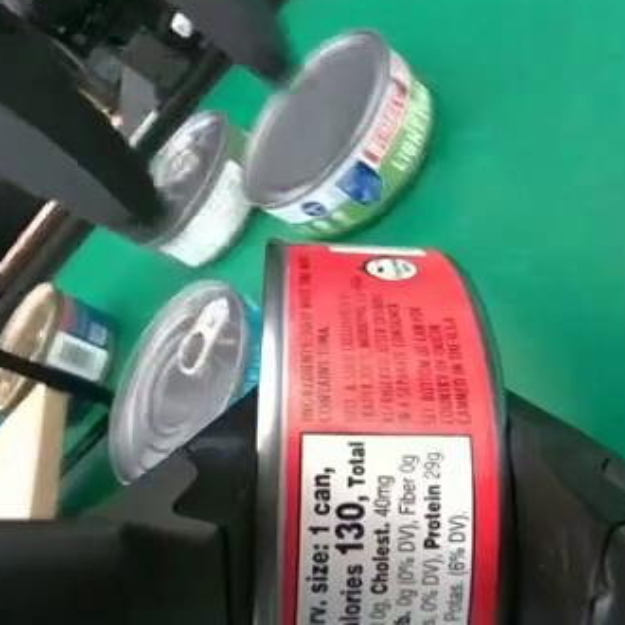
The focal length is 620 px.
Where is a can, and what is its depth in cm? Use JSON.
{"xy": [339, 141], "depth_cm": 23.2}
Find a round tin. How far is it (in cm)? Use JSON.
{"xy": [196, 167], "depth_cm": 32.4}
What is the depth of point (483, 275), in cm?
19.5
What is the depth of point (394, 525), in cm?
7.5
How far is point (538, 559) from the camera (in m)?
0.074
